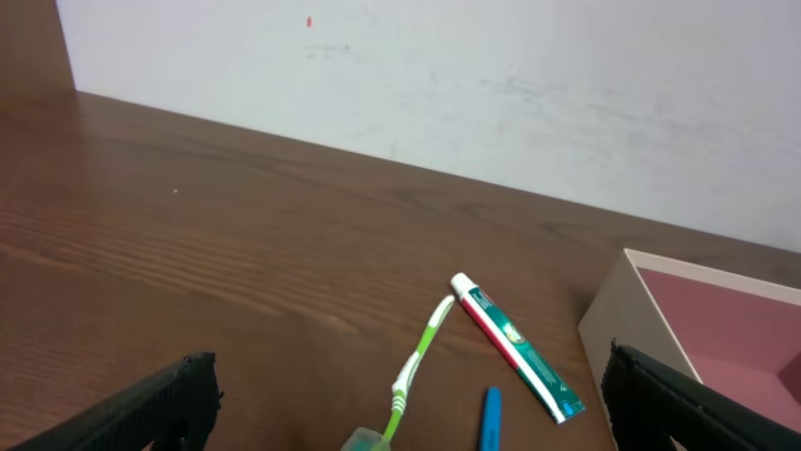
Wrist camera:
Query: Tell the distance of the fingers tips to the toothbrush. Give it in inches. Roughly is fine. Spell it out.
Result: Eight inches
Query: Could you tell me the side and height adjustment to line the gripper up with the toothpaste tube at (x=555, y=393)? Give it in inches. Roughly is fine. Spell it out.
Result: Four inches right; seven inches down
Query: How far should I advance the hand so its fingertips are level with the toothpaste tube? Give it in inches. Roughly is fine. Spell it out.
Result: Five inches
